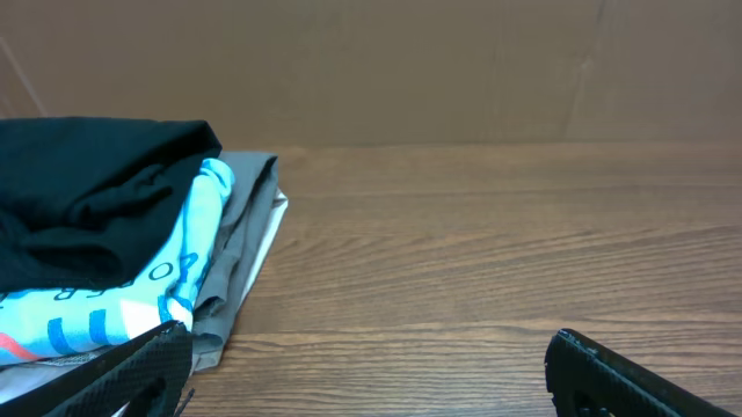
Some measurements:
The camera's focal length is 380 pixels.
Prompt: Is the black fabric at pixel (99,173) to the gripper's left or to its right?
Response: Left.

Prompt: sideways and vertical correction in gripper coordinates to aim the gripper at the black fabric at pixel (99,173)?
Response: Left by 198 millimeters and down by 23 millimeters.

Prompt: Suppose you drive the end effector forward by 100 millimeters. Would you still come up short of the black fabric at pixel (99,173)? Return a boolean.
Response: True

